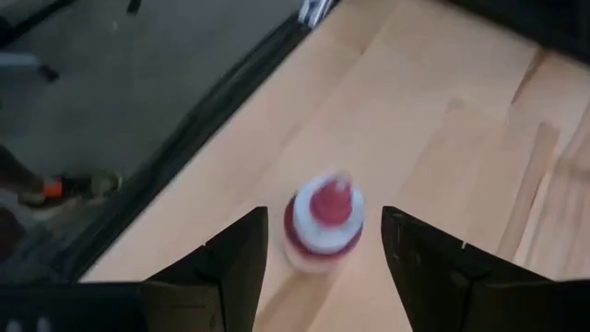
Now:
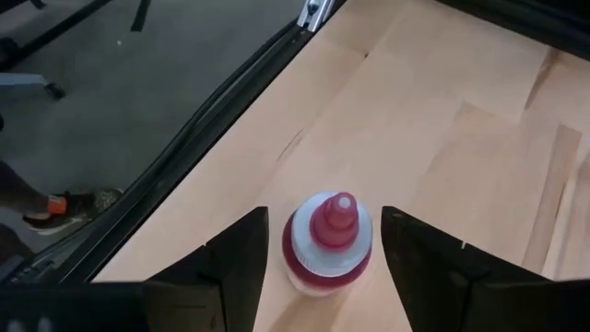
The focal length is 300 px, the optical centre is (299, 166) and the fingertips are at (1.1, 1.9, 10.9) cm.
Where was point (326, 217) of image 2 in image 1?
[325, 195]
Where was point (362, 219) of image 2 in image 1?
[356, 200]
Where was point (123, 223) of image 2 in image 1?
[124, 210]
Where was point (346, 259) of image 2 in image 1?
[340, 233]
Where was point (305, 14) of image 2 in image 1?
[306, 8]
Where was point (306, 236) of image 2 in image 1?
[306, 213]
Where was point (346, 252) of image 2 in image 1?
[341, 227]
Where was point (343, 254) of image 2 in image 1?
[338, 228]
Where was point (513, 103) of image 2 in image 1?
[500, 101]
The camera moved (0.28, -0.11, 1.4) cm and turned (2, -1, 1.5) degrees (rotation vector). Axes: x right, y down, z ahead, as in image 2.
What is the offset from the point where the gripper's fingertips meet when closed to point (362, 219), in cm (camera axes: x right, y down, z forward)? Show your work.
Match in image 1: (356, 200)
Lens distortion: small
With the camera's turn undone = (356, 200) rotated by (-2, 1, -1.5) degrees = (363, 209)
Shift in y = 209 - 219 = -10 px
Pixels from centre = 209 - 166 = 43 px
Depth = (focal length * move down - pixels from centre * move ahead) / shift = (300 * (-0.11) - 43 * 1.4) / (-10) = (-33 - 60.2) / (-10) = -93.2 / (-10) = 9.3 cm
Right of the camera = (x - centre x) * depth / focal length = (362 - 299) * 9.3 / 300 = 2.0 cm
Down from the camera = (y - centre y) * depth / focal length = (219 - 166) * 9.3 / 300 = 1.6 cm
Offset = (right, down, depth) - fingertips = (2.0, 1.6, 9.3) - (1.1, 1.9, 10.9) = (0.9, -0.3, -1.6) cm
Between the fingers? yes
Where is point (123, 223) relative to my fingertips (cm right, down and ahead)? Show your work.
Match in image 1: (124, 210)
Lens distortion: small, but the point shifts too little to triangulate reliably
Depth ≈ 19.0 cm
Right of the camera ≈ -11.3 cm
Down from the camera ≈ 3.7 cm
Offset = (right, down, depth) - fingertips = (-11.3, 3.7, 19.0) - (1.1, 1.9, 10.9) = (-12.4, 1.8, 8.1) cm
Between the fingers? no
